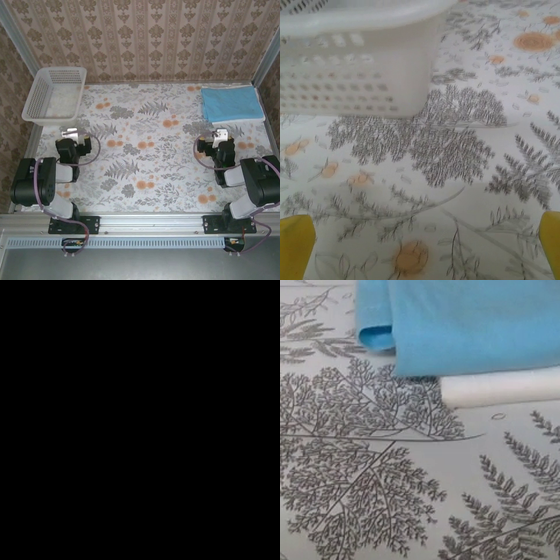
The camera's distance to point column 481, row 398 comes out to 0.206 m.
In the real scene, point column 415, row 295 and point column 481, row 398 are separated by 0.055 m, point to point.
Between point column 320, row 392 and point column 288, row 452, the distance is 0.037 m.
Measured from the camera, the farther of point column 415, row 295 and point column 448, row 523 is point column 415, row 295.
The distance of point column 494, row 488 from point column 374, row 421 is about 0.059 m.
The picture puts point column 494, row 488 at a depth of 0.184 m.
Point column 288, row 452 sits 0.187 m from the camera.
